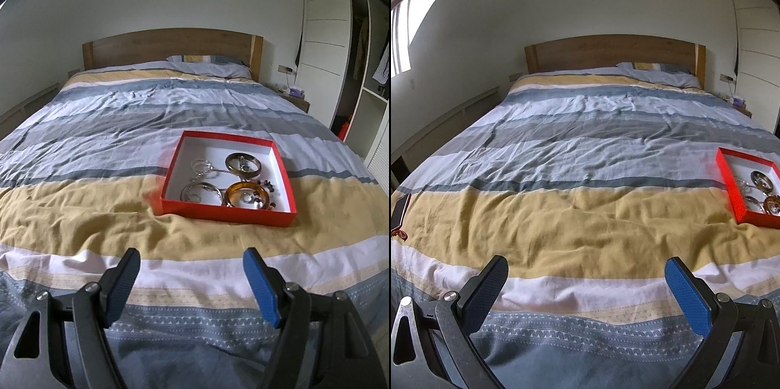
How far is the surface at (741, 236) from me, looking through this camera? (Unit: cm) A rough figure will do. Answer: 22 cm.
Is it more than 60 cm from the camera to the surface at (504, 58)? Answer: Yes.
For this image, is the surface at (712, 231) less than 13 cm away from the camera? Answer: No.
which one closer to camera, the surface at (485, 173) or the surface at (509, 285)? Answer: The surface at (509, 285).
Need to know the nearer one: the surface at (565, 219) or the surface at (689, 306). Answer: The surface at (689, 306).
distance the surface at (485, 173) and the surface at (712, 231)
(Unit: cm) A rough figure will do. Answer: 47 cm.
